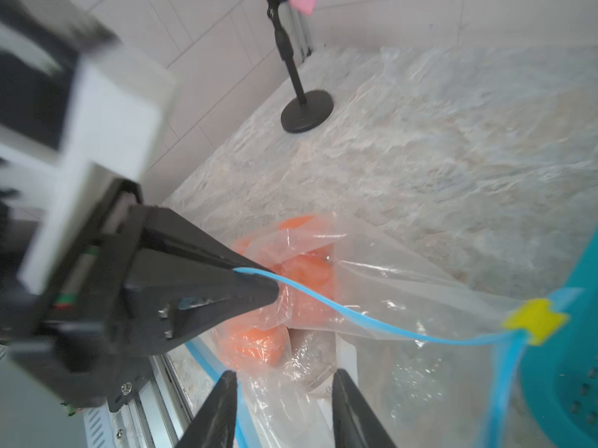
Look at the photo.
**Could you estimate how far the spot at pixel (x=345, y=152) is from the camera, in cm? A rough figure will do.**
47 cm

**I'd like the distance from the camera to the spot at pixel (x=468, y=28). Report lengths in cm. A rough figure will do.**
47 cm

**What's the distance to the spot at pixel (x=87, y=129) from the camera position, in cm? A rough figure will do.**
7 cm

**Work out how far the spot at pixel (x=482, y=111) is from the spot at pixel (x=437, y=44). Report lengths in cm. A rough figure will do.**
20 cm

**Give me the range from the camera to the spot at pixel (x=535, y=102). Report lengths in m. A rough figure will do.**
0.39 m

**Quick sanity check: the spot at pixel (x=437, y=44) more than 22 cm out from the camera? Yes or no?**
Yes

